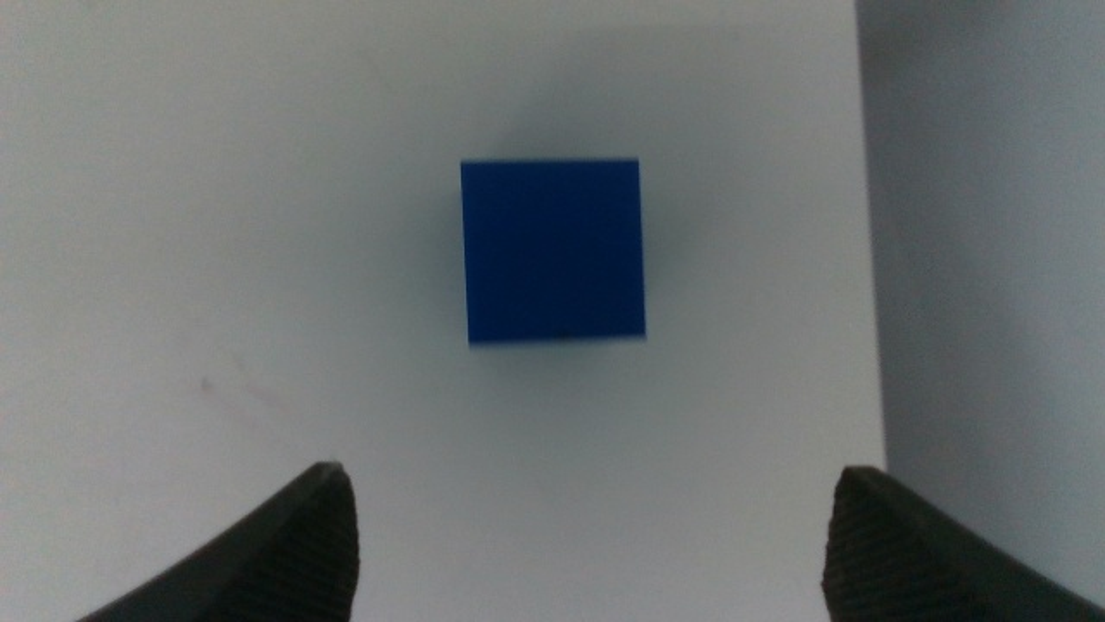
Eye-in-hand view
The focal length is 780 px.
Jaw opening for the blue cube?
Answer:
around 5.1 centimetres
